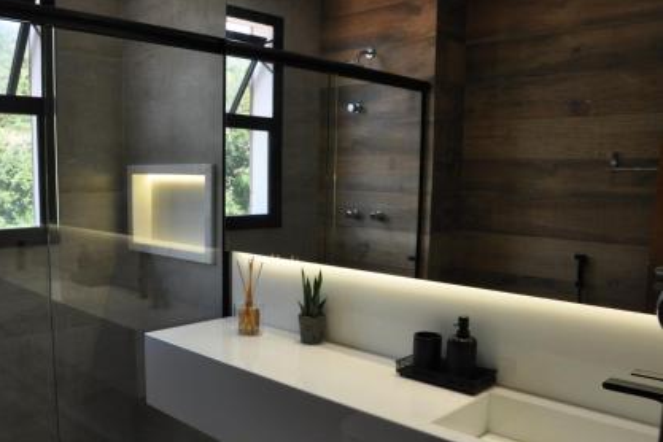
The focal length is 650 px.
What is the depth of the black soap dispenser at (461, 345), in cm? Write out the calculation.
Opposite edges: (464, 316), (459, 376)
True size ≈ 17.7 cm
Size in pixels = √((464 − 459)² + (376 − 316)²) = 60 px
Depth = focal length × true size ÷ size in pixels = 650 × 17.7 ÷ 60 = 191.8 cm
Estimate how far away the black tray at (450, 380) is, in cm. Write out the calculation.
Opposite edges: (395, 368), (496, 383)
True size ≈ 29.9 cm
Size in pixels = √((496 − 395)² + (383 − 368)²) = 102 px
Depth = focal length × true size ÷ size in pixels = 650 × 29.9 ÷ 102 = 190.5 cm
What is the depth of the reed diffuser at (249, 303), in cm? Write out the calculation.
Opposite edges: (249, 257), (249, 336)
True size ≈ 30.8 cm
Size in pixels = 336 − 257 = 79 px
Depth = focal length × true size ÷ size in pixels = 650 × 30.8 ÷ 79 = 253.4 cm
